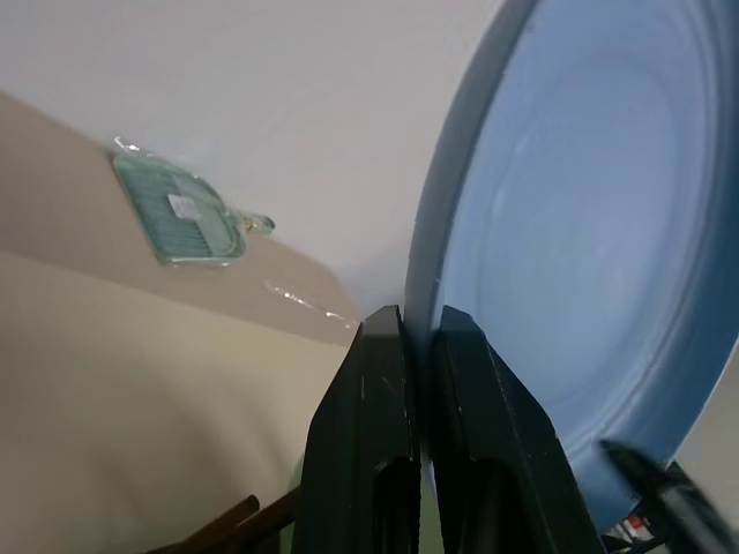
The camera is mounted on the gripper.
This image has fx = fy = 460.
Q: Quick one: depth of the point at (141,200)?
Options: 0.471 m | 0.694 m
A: 0.471 m
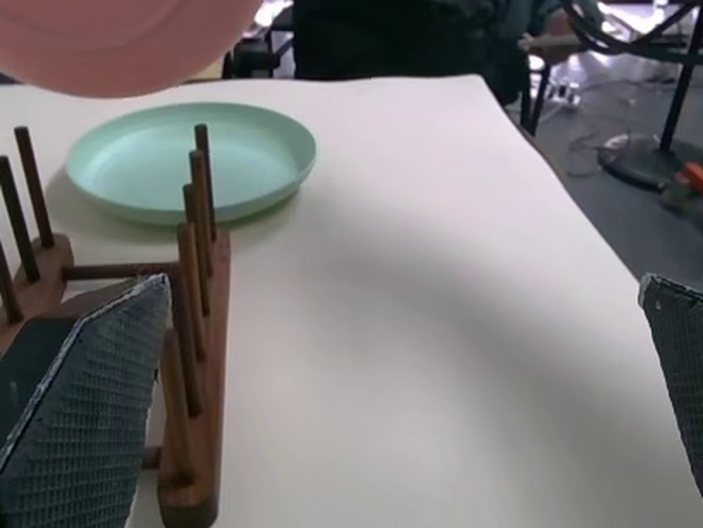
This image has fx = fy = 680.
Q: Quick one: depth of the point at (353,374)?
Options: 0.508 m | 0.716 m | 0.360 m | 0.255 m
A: 0.360 m
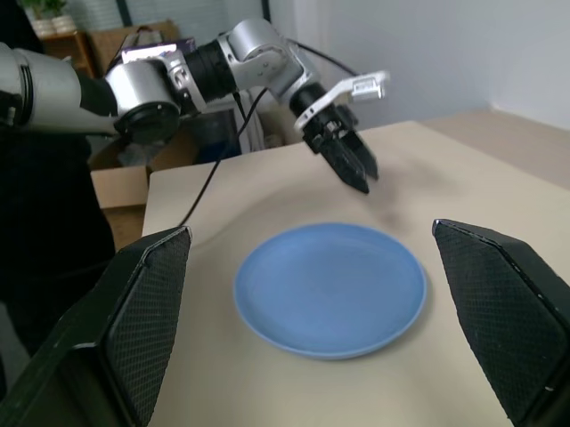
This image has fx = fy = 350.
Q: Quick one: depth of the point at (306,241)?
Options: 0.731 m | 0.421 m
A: 0.421 m
